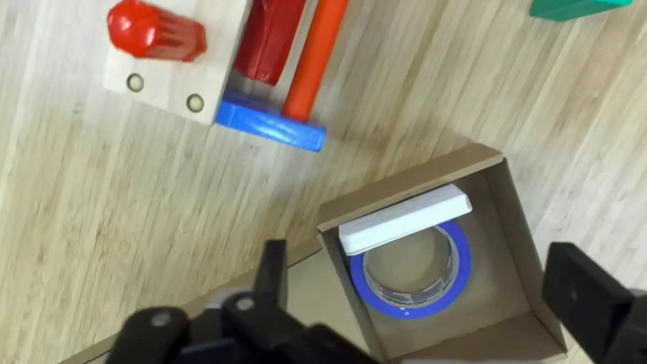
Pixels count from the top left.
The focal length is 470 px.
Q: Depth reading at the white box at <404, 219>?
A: 32.7 centimeters
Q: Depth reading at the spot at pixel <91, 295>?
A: 45.2 centimeters
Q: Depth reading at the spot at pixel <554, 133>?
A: 40.7 centimeters
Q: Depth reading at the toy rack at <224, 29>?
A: 28.2 centimeters
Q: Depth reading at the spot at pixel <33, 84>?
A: 41.4 centimeters
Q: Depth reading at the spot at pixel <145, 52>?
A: 21.6 centimeters
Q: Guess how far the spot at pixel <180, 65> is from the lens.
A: 28.7 centimeters
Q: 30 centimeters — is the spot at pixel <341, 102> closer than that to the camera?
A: nope
